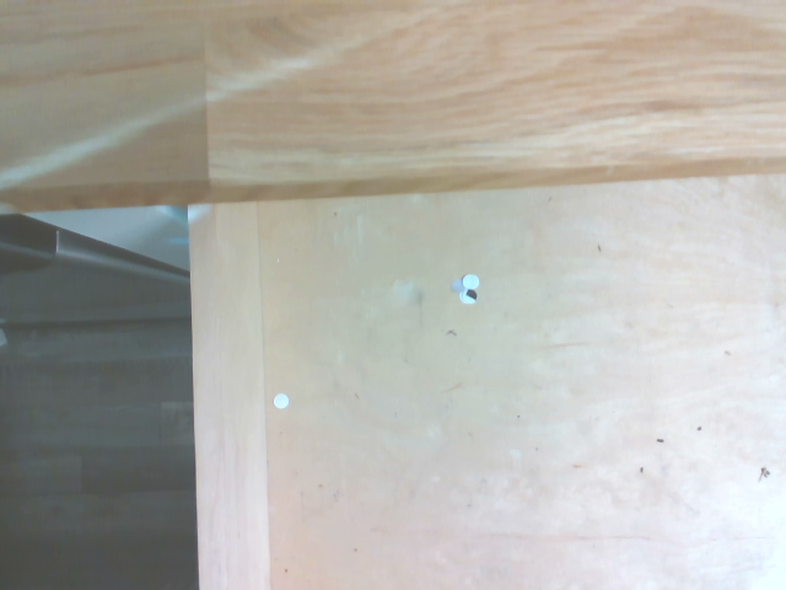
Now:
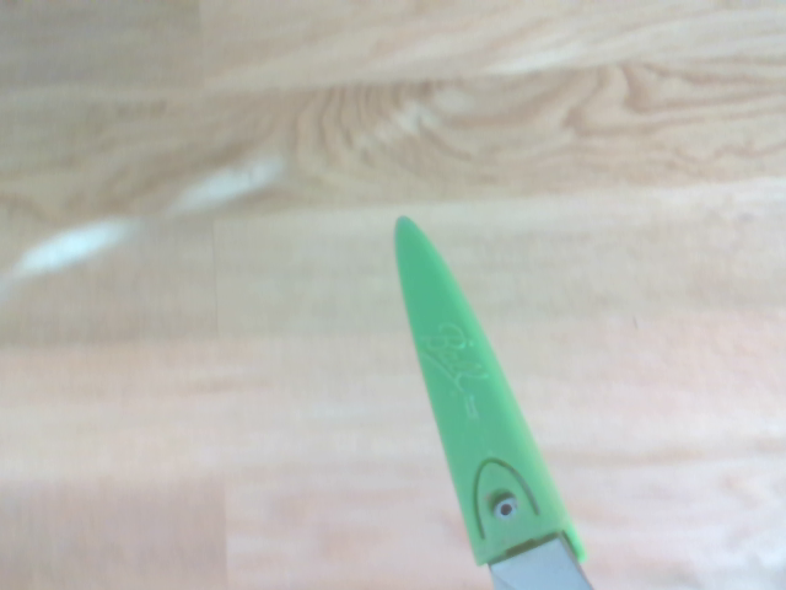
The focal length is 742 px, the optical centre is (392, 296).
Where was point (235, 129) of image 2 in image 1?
out of view
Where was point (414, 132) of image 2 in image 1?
out of view
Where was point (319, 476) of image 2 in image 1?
out of view
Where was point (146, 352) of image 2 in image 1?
out of view
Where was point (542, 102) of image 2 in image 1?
out of view
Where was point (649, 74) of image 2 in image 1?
out of view
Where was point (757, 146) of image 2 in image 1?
out of view
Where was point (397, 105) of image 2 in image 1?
out of view
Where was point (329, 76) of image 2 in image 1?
out of view
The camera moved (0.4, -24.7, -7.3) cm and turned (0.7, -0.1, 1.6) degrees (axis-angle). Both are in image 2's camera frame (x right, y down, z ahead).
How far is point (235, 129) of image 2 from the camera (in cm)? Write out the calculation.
Match in image 1: out of view, so can't triangulate
Depth by eye ≈ 29.5 cm
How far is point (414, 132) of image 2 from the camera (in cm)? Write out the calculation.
Match in image 1: out of view, so can't triangulate
Depth by eye ≈ 29.4 cm
